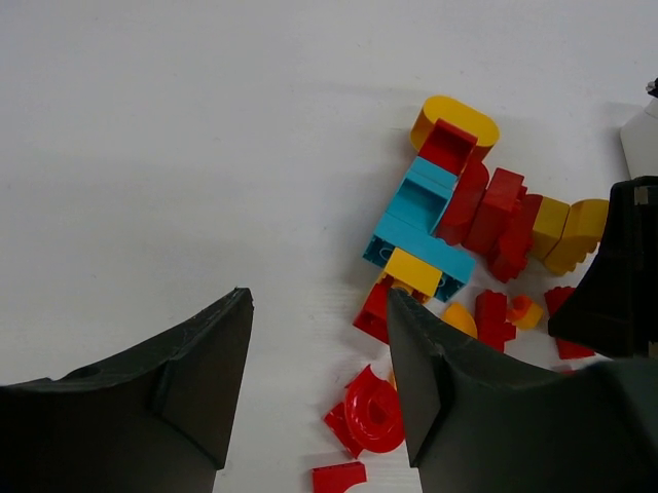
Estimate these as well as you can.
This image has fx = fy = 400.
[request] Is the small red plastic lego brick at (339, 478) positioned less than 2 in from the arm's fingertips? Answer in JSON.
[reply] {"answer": false}
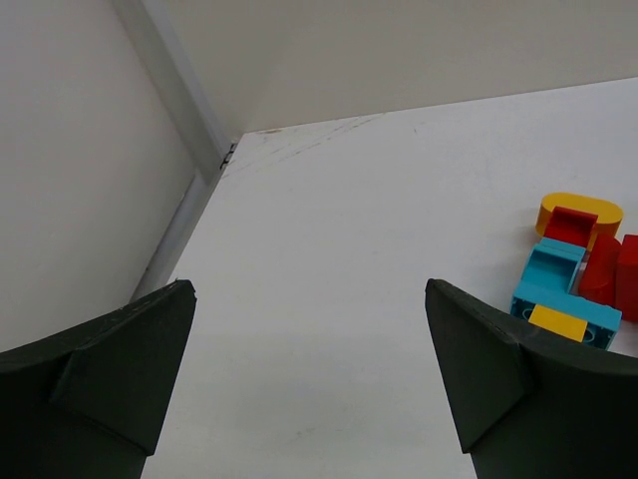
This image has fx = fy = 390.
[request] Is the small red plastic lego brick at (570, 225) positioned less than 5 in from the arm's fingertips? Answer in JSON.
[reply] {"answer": false}
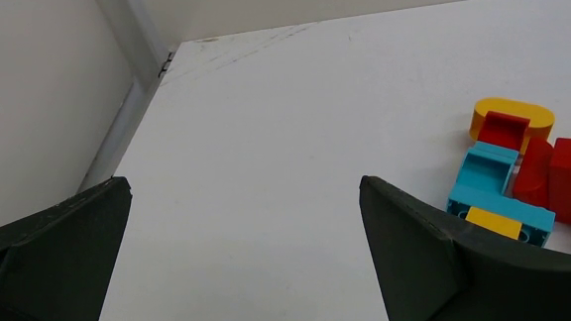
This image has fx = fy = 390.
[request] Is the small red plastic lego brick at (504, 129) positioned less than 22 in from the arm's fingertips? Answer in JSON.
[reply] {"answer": true}
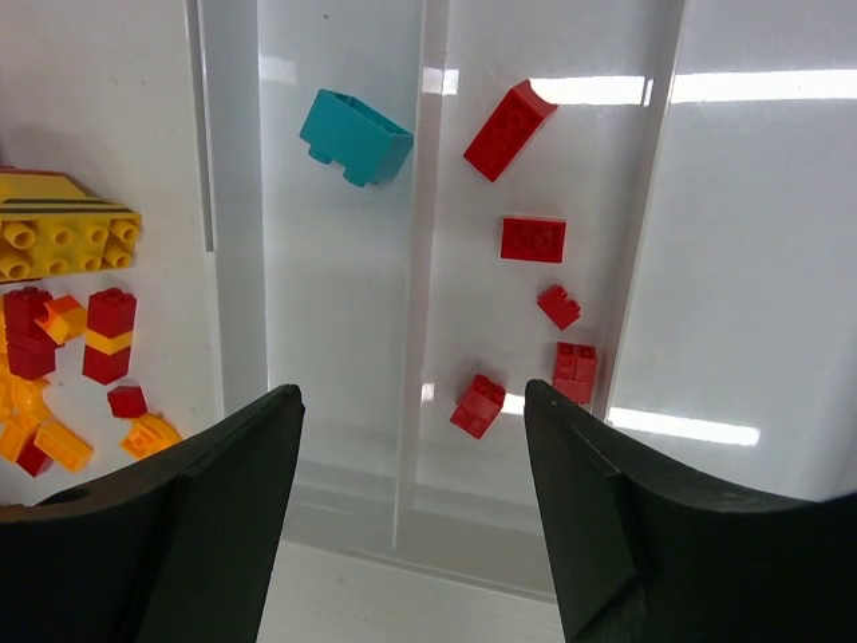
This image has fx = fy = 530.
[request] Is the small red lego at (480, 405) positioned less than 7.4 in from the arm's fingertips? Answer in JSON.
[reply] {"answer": true}
